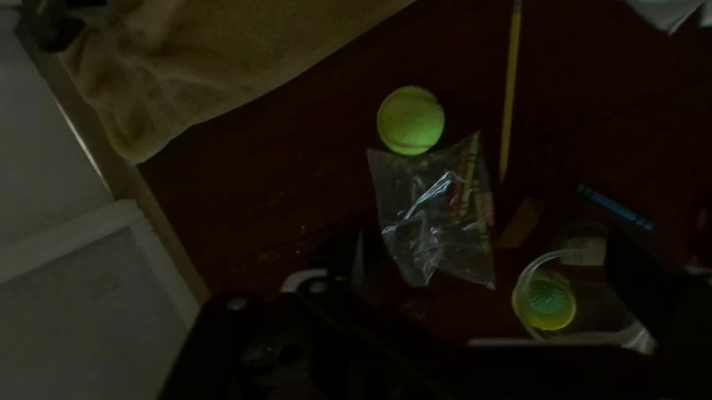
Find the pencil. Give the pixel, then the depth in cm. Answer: [511, 90], 42.0 centimetres
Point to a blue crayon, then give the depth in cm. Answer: [616, 207], 41.5 centimetres
